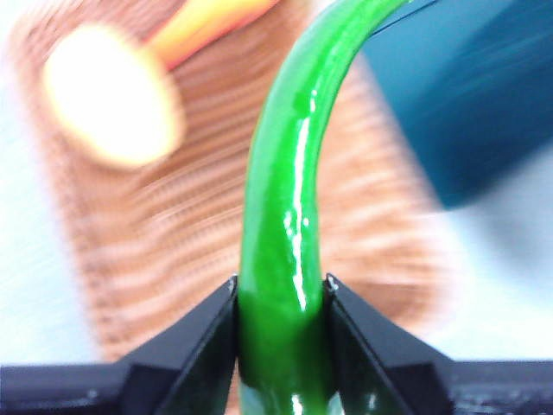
Input: ok so the basket at (174, 225) and the pepper at (285, 217), which one is further away from the camera in this shot
Output: basket
Input: What's the distance from my viewpoint to the spot at (491, 102) in m?
Output: 0.329
Input: Give the depth of the spot at (121, 112) relative to the camera. In m, please.
Output: 0.249
